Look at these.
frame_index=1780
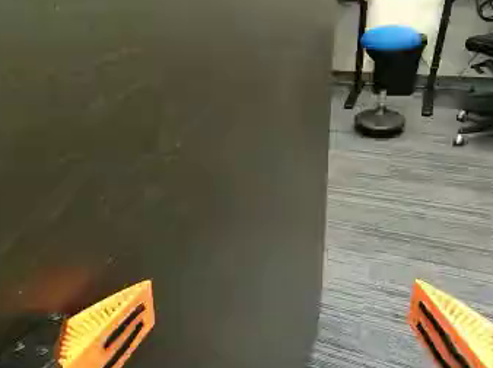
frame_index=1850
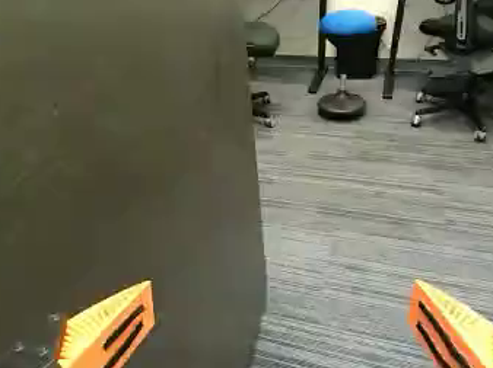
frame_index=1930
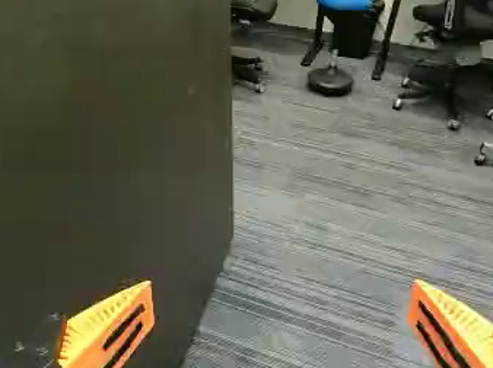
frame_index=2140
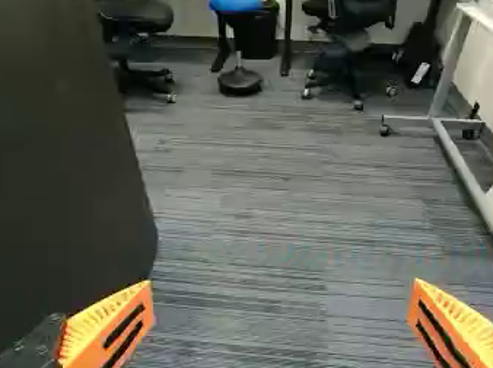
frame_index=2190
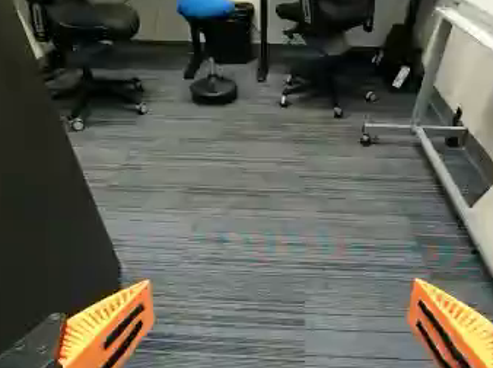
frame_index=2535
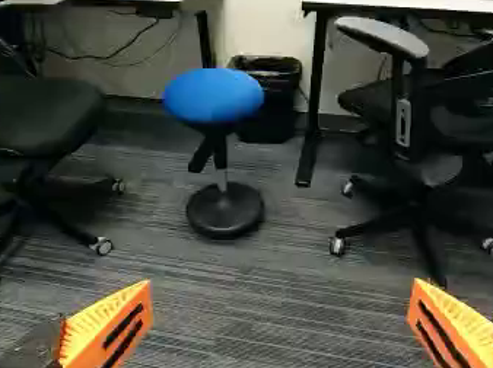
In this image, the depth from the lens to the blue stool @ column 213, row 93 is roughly 1.08 m.
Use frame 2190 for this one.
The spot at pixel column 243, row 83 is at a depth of 2.63 m.
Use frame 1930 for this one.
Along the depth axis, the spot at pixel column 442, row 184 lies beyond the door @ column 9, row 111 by 1.32 m.
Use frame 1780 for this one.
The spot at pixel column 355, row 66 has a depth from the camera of 3.01 m.
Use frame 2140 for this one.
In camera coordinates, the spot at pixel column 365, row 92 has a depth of 2.49 m.
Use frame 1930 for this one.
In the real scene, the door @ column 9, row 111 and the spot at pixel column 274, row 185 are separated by 1.35 m, point to point.
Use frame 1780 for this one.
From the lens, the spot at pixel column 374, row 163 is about 1.93 m away.
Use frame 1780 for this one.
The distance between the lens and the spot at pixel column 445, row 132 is 2.15 m.
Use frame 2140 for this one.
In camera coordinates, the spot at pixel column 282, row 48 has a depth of 3.21 m.
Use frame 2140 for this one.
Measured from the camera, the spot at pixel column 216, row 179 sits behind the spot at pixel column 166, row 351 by 0.68 m.
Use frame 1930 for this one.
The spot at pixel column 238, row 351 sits 1.02 m from the camera.
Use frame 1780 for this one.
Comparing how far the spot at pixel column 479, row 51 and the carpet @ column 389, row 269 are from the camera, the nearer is the carpet @ column 389, row 269.
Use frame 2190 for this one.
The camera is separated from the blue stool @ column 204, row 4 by 2.03 m.
